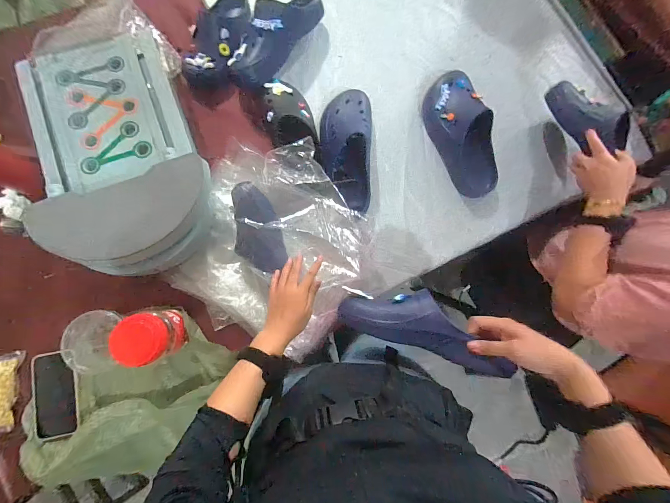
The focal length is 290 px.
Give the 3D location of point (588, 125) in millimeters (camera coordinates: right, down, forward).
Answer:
(518, -257, 598)

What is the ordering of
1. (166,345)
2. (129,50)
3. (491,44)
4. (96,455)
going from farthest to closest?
1. (491,44)
2. (129,50)
3. (96,455)
4. (166,345)

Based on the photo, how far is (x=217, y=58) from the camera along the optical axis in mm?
660

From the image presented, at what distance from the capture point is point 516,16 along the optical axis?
2.481 feet

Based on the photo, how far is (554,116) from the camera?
0.671 meters

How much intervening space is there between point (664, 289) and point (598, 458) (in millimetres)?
308

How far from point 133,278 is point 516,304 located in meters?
0.942

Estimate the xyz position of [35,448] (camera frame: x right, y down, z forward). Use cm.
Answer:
(-56.3, 37.1, 55.1)

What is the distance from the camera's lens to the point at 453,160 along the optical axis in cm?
68.5

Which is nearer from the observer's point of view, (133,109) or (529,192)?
(133,109)

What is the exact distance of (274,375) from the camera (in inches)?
19.07

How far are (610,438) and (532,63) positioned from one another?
810 millimetres

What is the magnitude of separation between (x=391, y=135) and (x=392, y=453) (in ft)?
2.102

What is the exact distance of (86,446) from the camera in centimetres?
54.8

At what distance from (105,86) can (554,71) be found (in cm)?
104.2

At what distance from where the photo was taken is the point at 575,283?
553 mm

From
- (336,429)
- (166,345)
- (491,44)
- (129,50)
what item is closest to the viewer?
(336,429)

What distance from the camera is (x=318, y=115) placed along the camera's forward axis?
69.9 centimetres

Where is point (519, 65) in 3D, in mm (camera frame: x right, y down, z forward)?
(461, -465, 731)

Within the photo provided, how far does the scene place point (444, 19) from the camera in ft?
2.448

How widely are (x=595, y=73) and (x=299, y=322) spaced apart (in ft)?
3.059

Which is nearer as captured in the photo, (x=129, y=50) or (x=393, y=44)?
(x=129, y=50)

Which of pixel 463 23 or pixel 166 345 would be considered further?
pixel 463 23
